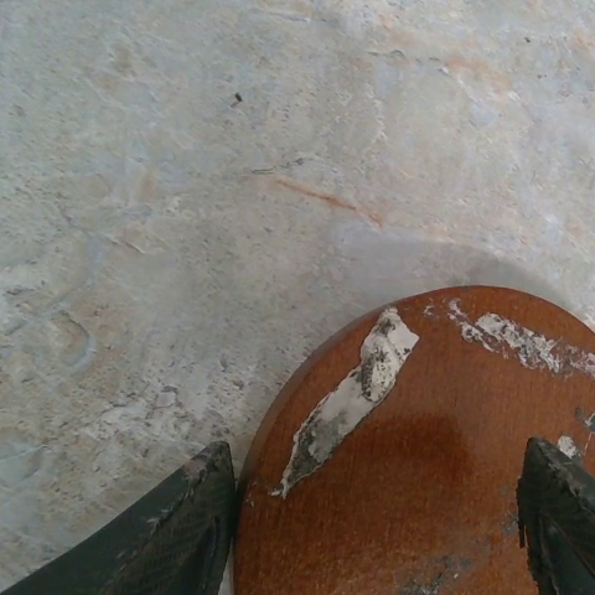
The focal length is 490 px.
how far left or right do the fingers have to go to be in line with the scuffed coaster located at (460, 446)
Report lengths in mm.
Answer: Right: 18 mm.
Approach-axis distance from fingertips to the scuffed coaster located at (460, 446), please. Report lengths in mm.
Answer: 8 mm.
